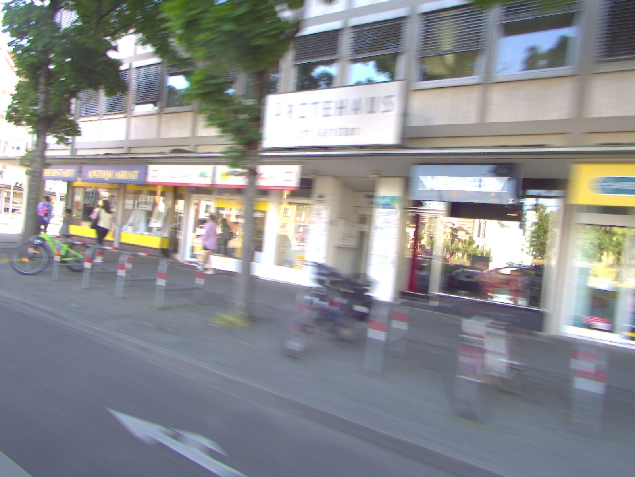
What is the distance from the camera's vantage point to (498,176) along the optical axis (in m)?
6.96

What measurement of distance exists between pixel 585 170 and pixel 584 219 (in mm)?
1773

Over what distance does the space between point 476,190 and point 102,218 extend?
9843 mm

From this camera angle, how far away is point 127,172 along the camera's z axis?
12193 mm

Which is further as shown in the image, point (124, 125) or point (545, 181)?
point (124, 125)

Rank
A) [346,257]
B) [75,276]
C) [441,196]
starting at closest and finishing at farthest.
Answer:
[441,196] < [75,276] < [346,257]

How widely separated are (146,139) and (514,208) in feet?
40.5

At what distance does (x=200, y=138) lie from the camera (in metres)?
13.0

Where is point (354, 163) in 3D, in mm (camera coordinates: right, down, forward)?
(829, -1601, 8807)

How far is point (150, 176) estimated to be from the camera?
38.2 ft

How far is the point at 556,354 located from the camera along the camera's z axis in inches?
243

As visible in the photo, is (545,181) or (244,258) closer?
(244,258)

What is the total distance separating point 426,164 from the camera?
7616mm

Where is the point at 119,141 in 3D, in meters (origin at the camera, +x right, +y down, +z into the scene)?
(-7.61, -3.57, 15.17)

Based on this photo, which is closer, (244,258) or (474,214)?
(244,258)

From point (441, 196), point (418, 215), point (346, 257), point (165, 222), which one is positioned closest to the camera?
point (441, 196)

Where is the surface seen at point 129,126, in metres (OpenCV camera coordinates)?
(-7.02, -4.03, 14.83)

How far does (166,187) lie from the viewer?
1382cm

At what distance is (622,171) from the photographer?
605 centimetres

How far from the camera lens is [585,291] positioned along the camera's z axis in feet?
25.6

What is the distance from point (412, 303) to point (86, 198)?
1512 cm

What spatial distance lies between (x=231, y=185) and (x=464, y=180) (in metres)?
5.66

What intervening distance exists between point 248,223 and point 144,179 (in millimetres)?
7146
